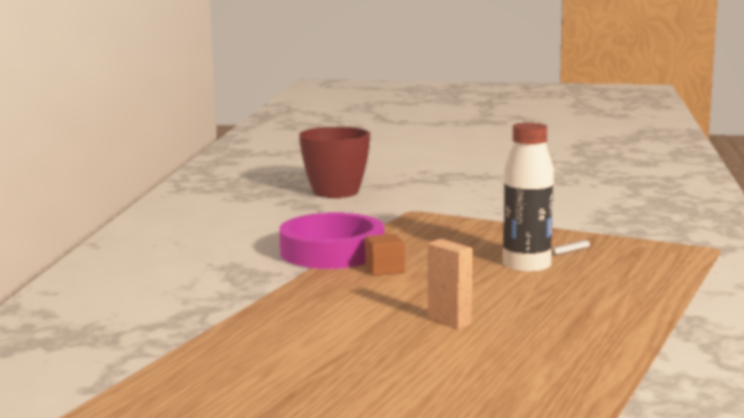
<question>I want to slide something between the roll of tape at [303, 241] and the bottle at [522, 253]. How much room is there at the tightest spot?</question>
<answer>108 mm</answer>
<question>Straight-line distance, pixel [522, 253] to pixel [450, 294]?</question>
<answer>145 mm</answer>
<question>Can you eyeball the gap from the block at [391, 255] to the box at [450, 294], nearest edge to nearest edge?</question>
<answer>99 mm</answer>
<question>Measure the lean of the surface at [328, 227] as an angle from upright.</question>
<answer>0°</answer>
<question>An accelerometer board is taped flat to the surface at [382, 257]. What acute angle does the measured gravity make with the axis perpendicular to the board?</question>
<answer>90°</answer>
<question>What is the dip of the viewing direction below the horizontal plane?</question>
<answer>16°</answer>
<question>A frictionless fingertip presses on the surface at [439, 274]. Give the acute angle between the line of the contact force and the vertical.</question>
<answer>90°</answer>
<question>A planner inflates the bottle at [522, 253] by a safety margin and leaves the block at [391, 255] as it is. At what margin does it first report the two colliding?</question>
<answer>89 mm</answer>
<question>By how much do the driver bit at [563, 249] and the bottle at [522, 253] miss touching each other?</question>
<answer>10 mm</answer>
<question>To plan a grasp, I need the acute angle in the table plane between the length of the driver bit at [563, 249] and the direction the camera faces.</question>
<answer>58°</answer>
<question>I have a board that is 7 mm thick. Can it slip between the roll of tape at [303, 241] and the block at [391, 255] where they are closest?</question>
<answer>no</answer>
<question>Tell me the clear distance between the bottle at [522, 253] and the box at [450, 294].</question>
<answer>123 mm</answer>
